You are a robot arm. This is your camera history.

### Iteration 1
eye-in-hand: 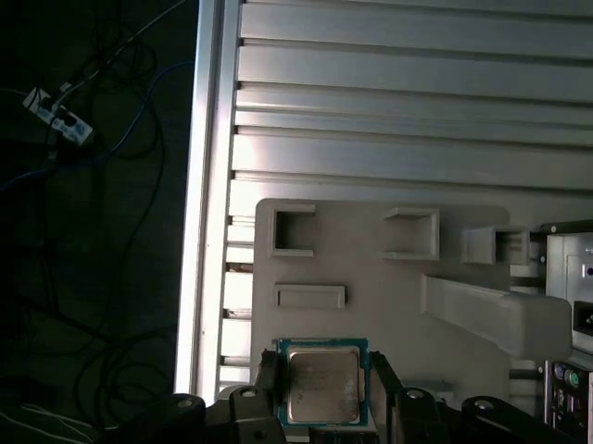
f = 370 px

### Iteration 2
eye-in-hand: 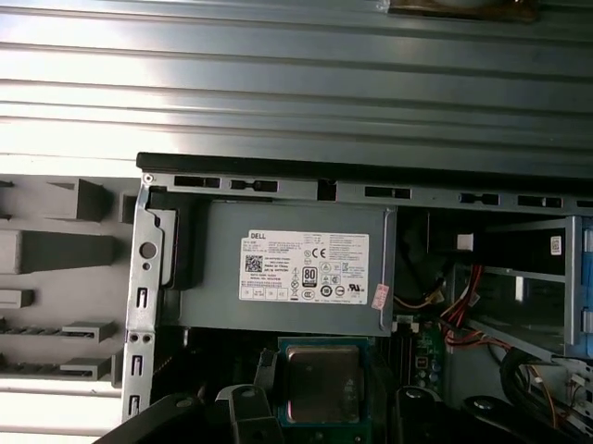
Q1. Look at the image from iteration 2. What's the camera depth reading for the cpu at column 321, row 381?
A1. approximately 15.1 cm


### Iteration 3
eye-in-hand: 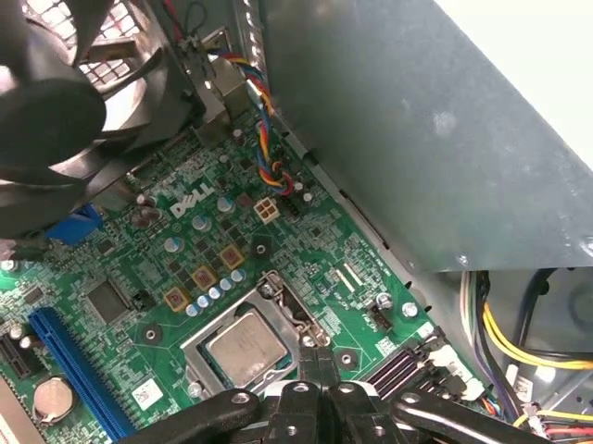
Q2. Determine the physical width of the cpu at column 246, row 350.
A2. approximately 3.2 cm


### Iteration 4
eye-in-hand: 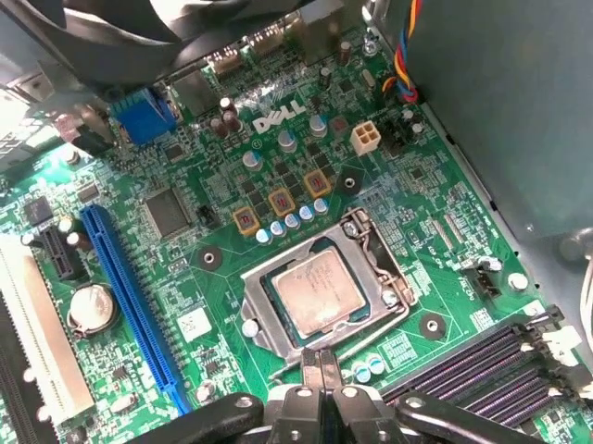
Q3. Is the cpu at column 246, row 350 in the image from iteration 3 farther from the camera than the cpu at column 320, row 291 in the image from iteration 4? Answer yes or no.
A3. yes

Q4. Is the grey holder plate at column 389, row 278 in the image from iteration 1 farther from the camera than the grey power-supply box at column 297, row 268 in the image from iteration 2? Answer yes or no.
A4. yes

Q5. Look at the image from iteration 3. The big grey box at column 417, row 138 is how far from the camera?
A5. approximately 10.8 cm

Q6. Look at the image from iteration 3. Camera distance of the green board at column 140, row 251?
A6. approximately 20.2 cm

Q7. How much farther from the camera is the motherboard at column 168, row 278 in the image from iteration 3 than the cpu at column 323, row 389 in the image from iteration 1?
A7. 5.1 cm

